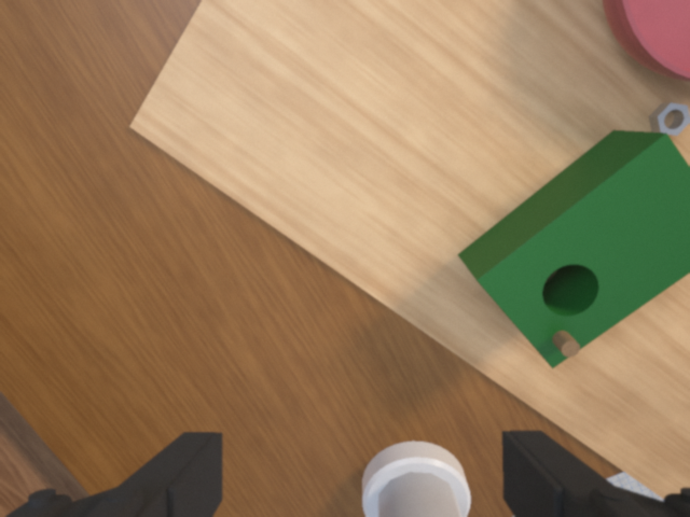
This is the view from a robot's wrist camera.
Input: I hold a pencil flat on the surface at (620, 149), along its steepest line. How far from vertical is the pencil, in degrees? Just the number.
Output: 0
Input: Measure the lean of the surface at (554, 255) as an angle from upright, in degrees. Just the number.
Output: 90
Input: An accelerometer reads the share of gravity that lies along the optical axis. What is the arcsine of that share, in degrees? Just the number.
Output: 73
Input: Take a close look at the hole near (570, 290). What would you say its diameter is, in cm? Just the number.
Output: 3.5
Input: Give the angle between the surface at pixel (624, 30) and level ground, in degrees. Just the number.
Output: 86
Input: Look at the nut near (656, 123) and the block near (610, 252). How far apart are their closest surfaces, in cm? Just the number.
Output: 1.8
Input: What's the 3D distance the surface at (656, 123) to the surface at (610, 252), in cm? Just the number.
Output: 10.0
